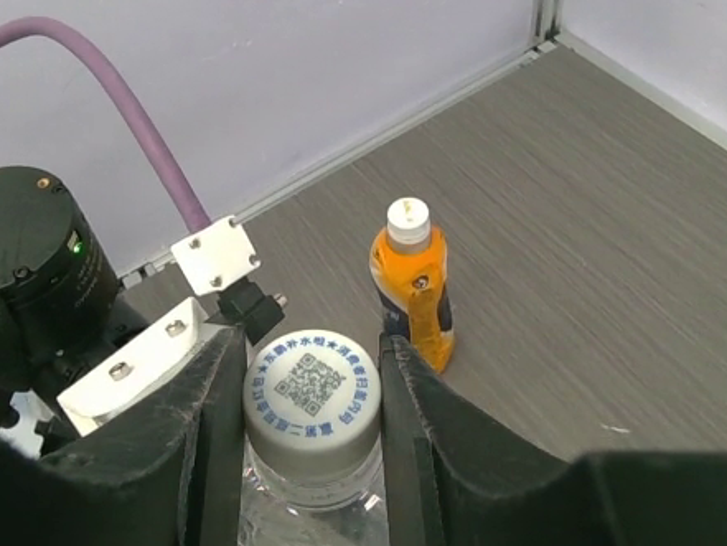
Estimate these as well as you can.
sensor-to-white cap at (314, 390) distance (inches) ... 4.9
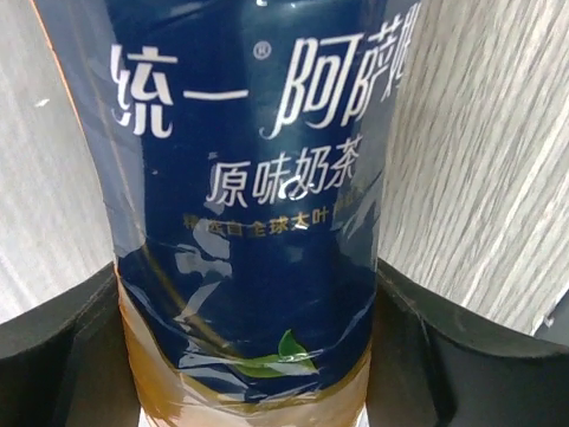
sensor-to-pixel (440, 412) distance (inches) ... 2.9
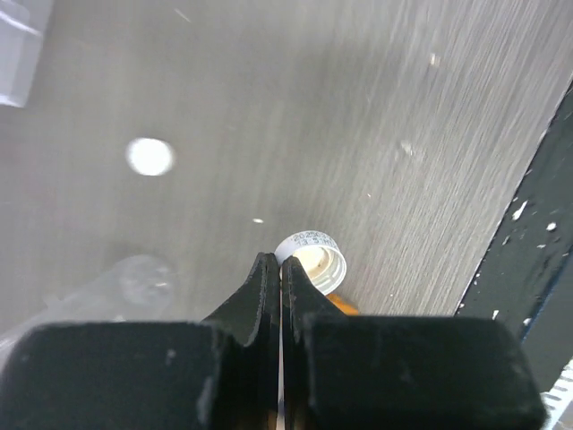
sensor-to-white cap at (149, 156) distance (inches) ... 11.7
